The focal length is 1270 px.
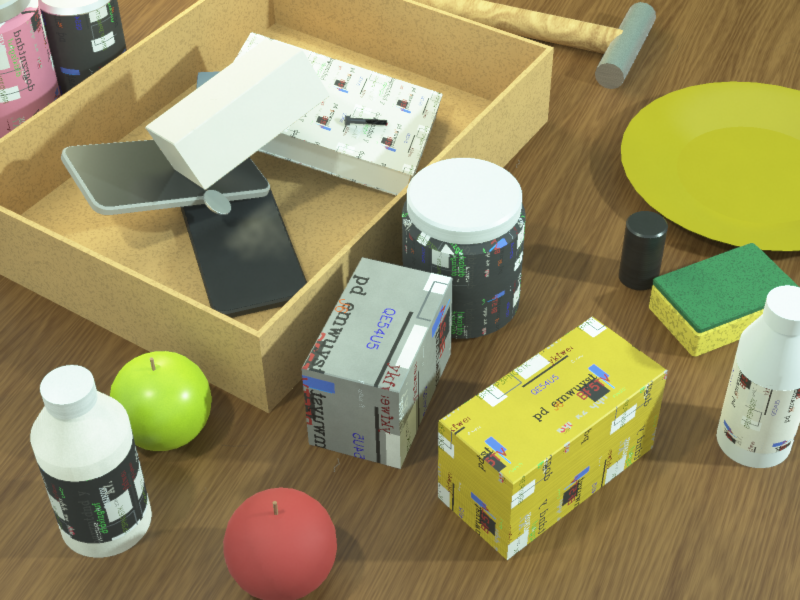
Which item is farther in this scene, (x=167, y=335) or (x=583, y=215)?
(x=583, y=215)

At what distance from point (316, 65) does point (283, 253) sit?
0.652ft

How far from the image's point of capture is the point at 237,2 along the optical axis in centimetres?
116.6

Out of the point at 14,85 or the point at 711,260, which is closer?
the point at 711,260

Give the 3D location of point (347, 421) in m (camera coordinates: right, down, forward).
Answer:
(-0.034, 0.079, 0.826)

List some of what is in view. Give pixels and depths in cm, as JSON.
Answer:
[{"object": "bottle", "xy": [765, 385], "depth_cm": 78.6}]

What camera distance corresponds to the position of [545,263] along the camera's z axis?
0.98 meters

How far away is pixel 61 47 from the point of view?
3.455ft

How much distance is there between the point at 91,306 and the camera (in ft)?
3.05

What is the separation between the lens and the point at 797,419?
2.674ft

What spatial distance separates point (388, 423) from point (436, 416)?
0.228 ft

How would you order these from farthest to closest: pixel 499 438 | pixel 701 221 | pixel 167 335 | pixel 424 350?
1. pixel 701 221
2. pixel 167 335
3. pixel 424 350
4. pixel 499 438

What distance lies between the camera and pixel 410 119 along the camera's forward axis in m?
1.06

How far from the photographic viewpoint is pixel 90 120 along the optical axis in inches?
41.61

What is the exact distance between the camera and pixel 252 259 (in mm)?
975

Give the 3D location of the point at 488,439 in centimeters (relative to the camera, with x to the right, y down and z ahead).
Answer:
(5.3, 8.3, 75.9)

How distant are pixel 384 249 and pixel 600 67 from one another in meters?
0.33

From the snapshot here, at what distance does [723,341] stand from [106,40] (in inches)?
21.83
